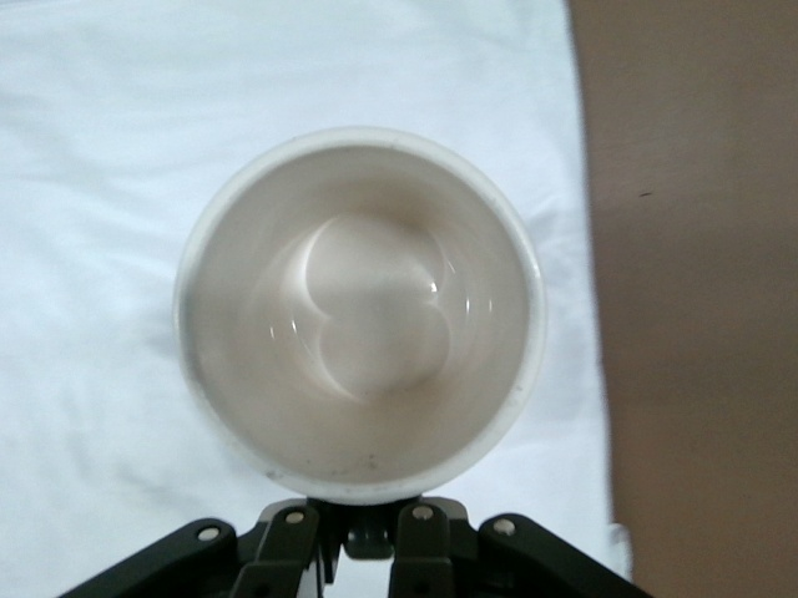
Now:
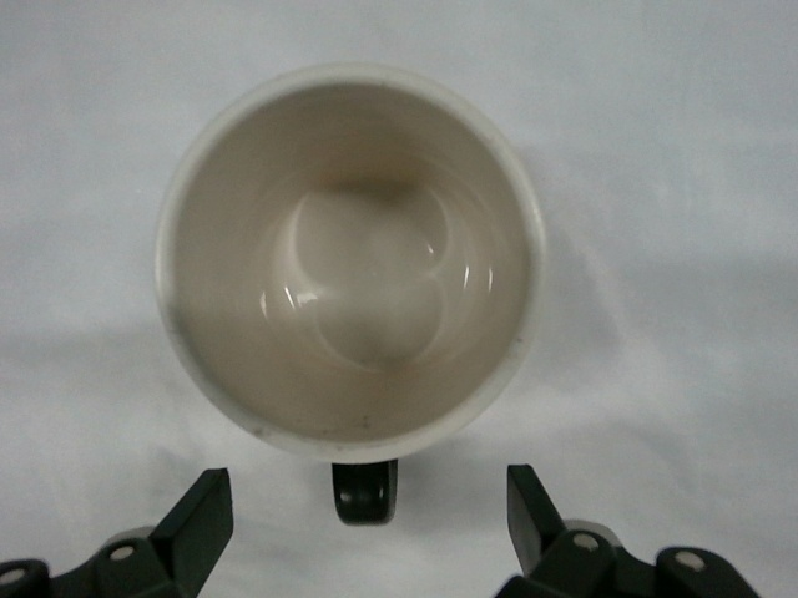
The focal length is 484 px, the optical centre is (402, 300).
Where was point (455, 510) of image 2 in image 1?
hidden
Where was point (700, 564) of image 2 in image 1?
on the gripper
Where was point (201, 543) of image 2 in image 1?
on the gripper
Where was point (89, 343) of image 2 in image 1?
out of view
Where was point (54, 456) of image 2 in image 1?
out of view
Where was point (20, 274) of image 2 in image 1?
out of view
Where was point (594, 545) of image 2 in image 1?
on the gripper
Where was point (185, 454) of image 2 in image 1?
out of view
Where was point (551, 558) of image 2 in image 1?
on the gripper
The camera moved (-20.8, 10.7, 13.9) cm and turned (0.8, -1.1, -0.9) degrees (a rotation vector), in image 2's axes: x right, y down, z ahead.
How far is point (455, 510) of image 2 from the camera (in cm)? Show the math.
Match in image 1: hidden, so can't triangulate
Estimated depth ≈ 19.3 cm
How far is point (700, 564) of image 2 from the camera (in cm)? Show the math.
Match in image 1: it moves with the camera, so can't triangulate
Estimated depth ≈ 9.3 cm
